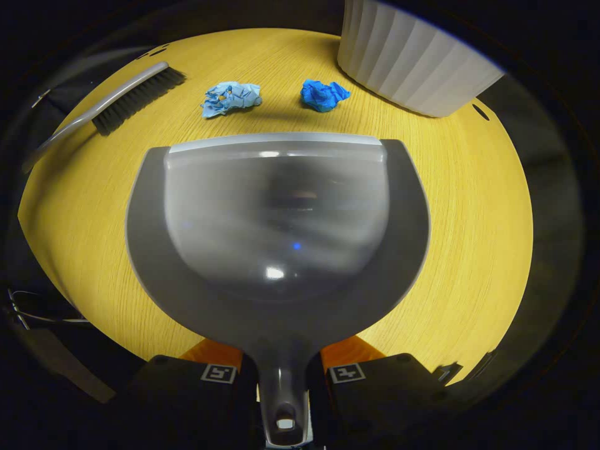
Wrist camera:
From the camera, how far is the spot at (165, 152)?
A: 8 in
B: 2 in
C: 4 in
D: 5 in
Answer: D
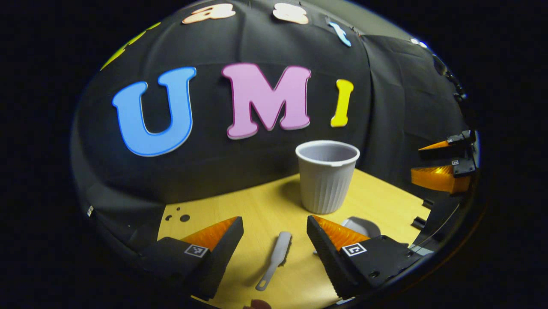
From the camera, how far is the yellow table at (239, 206)?
A: 88 in
B: 43 in
C: 21 in
D: 179 in
Answer: C
